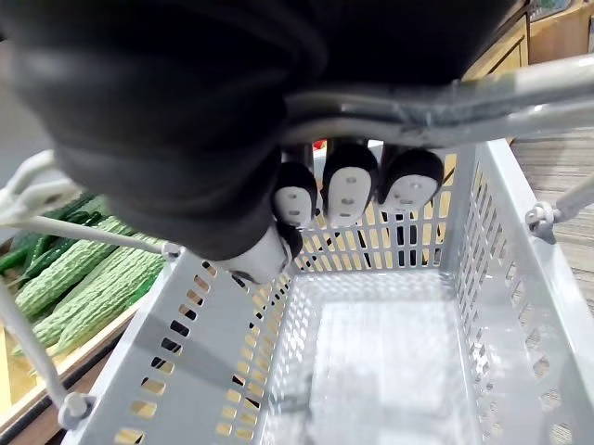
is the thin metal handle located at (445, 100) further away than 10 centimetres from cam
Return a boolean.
false
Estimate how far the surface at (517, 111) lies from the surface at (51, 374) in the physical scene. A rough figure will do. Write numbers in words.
twenty-seven centimetres
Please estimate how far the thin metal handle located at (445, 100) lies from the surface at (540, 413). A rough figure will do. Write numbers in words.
fifteen centimetres
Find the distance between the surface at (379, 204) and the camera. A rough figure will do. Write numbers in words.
eleven centimetres
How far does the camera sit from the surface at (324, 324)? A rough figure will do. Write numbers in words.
thirty-five centimetres
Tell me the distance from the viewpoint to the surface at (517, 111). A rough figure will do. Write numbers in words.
six centimetres
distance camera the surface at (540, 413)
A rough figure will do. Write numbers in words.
twelve centimetres
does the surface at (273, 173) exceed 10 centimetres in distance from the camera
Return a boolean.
false
